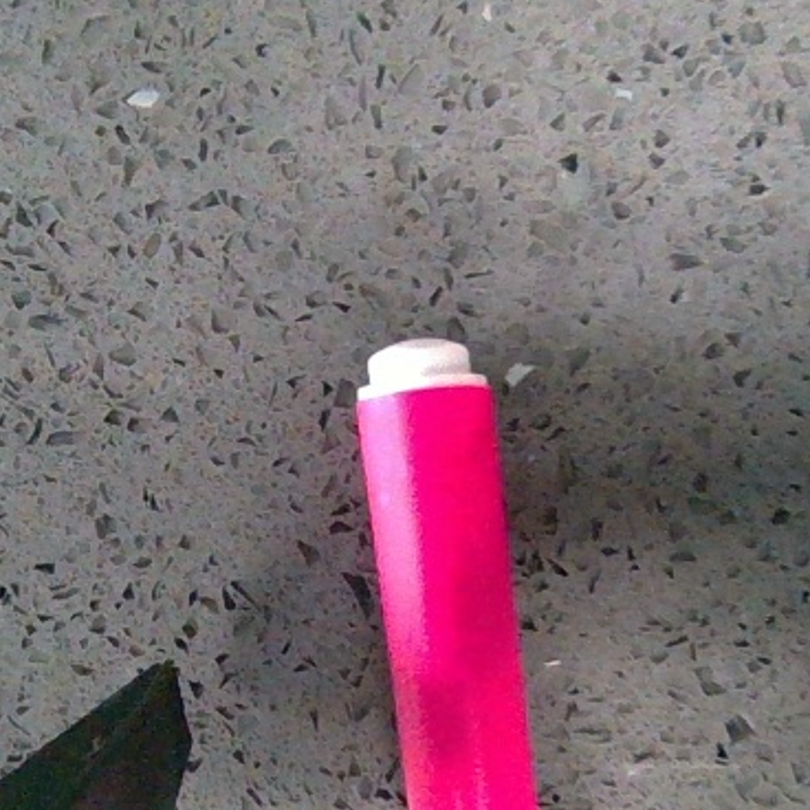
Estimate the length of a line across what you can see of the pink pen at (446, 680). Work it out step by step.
Actual span ≈ 1.4 cm
Edge pixels: (394, 687), (521, 672)
Apparent span = √((521 − 394)² + (687 − 672)²) = 128 px
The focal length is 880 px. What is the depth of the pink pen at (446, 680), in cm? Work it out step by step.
Depth = focal length × actual span ÷ apparent span = 880 × 1.4 ÷ 128 = 9.6 cm
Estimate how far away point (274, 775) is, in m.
0.109
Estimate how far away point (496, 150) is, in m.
0.104
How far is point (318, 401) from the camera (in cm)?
10.6
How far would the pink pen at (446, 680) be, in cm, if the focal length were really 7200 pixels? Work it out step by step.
Depth = focal length × actual span ÷ apparent span = 7200 × 1.4 ÷ 128 = 78.8 cm
